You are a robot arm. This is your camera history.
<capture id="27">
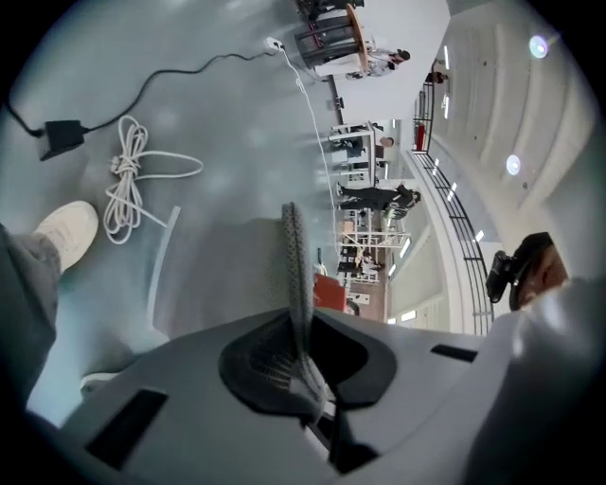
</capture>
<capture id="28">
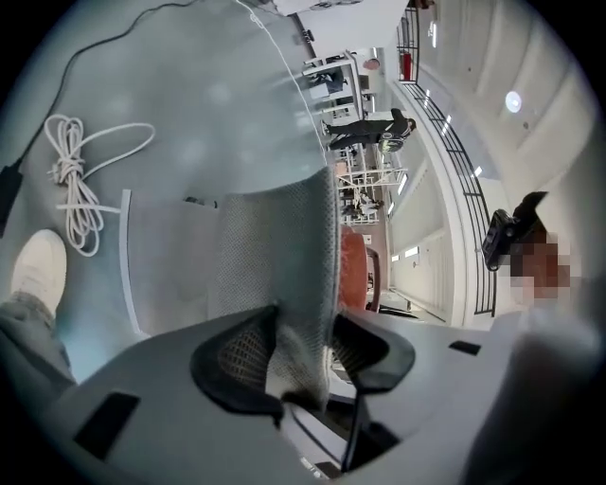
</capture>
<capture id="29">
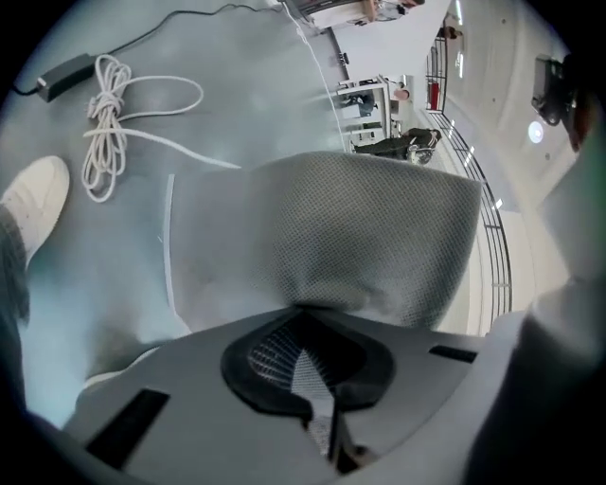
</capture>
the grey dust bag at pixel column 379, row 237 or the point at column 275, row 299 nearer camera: The grey dust bag at pixel column 379, row 237.
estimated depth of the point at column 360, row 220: 88 millimeters.
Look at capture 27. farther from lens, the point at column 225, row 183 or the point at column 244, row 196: The point at column 244, row 196.
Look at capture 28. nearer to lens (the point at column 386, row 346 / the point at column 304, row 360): The point at column 386, row 346.
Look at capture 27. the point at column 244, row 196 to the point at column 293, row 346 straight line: 500 millimeters.
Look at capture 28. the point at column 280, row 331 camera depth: 92 millimeters.
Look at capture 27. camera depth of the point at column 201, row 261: 296 millimeters.
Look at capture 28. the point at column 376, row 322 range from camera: 62 millimeters.
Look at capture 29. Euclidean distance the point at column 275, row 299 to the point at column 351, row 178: 106 millimeters.
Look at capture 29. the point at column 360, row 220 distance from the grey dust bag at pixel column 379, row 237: 16 millimeters.
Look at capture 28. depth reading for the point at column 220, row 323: 64 millimeters.
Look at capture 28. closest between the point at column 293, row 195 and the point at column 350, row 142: The point at column 293, row 195.
